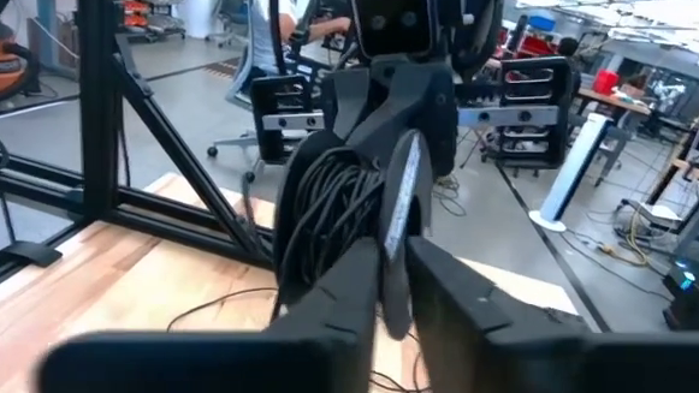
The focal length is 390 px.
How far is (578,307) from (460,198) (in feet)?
4.094

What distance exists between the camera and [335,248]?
11.5 cm

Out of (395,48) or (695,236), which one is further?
(695,236)

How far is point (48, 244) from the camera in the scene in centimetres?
48.6

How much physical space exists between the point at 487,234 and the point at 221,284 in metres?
2.508

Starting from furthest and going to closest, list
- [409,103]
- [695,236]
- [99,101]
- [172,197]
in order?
[695,236] → [172,197] → [99,101] → [409,103]

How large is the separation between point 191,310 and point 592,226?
3626mm

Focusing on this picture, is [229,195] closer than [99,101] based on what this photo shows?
No

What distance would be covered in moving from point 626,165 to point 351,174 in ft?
18.299

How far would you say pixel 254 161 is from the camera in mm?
2809

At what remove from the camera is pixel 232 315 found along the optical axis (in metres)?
0.466

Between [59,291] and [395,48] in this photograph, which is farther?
[59,291]

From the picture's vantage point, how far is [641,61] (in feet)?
14.007

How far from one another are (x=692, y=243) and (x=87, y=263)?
375.3 centimetres

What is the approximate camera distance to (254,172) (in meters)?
2.653

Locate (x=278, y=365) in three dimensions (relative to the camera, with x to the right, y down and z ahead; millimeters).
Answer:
(-6, 15, 34)

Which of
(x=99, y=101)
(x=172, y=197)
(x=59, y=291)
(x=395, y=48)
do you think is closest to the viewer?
(x=395, y=48)

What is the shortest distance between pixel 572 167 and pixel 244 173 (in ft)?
8.109

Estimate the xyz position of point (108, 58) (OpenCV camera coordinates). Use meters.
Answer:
(-0.285, -0.164, 0.456)

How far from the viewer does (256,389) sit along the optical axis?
0.113 ft

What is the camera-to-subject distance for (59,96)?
279.5cm

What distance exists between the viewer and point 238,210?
25.88 inches

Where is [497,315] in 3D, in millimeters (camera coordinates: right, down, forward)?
(24, 19, 63)
